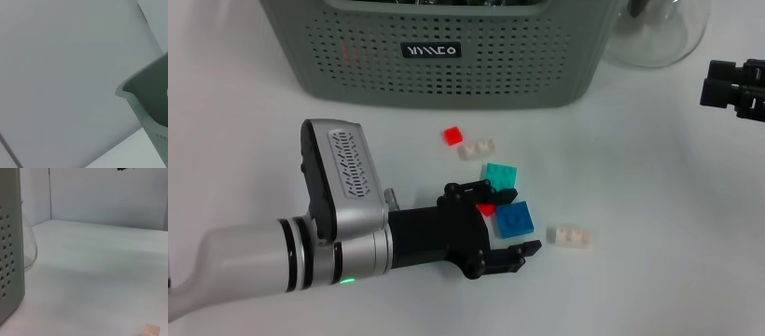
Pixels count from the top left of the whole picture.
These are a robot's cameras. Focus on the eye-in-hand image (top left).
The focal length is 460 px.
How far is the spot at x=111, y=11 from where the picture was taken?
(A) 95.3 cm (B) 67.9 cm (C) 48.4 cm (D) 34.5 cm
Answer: A
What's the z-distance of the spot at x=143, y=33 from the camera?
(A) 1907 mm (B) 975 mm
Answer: B
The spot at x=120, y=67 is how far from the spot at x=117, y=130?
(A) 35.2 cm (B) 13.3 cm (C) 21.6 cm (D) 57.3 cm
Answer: B
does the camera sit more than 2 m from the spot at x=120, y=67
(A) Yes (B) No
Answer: B
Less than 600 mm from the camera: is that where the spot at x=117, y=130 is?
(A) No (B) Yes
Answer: A
